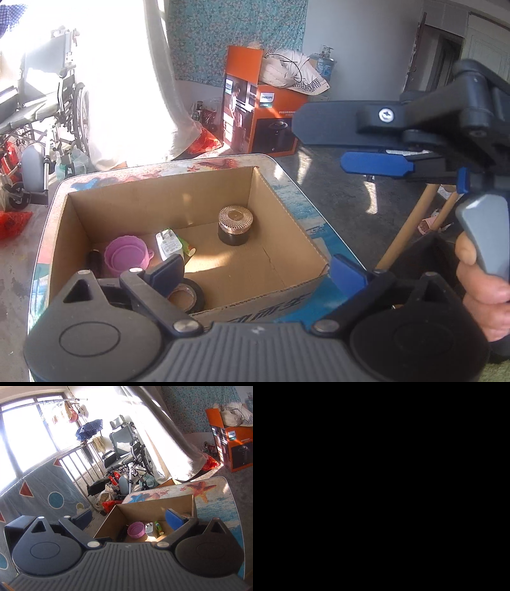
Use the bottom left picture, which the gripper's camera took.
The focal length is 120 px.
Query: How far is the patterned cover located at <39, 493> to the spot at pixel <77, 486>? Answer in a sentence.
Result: My estimate is 61.9 cm.
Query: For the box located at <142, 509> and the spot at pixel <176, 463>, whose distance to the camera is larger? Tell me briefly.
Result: Looks like the spot at pixel <176, 463>.
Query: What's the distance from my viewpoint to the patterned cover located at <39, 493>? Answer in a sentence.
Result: It's roughly 110.1 cm from the lens.
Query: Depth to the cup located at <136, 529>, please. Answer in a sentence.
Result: It's roughly 46.3 cm from the lens.
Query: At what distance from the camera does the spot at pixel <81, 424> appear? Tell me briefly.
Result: Around 211.1 cm.
